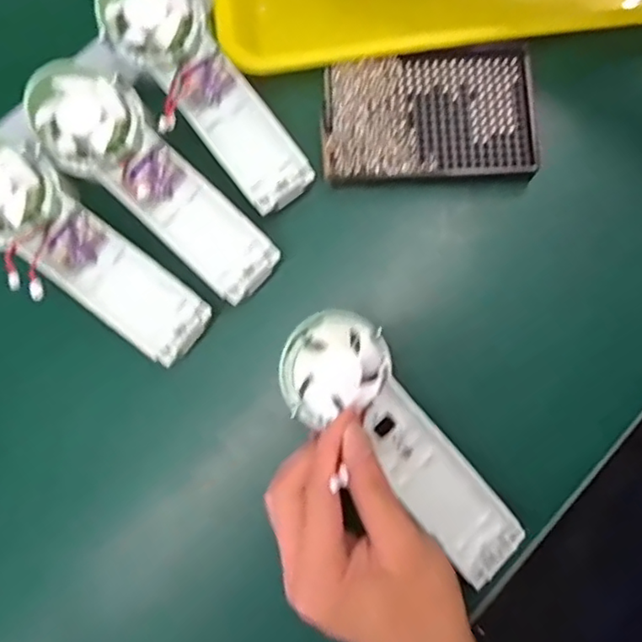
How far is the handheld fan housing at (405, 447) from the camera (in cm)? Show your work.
Opposite edges: (290, 334), (516, 551)
Real span ≈ 18.2 cm
Span in the image = √((516 − 290)² + (551 − 334)²) = 313 px
Focal length ≈ 580 px
Depth = focal length × real span ÷ span in the image = 580 × 18.2 ÷ 313 = 33.7 cm
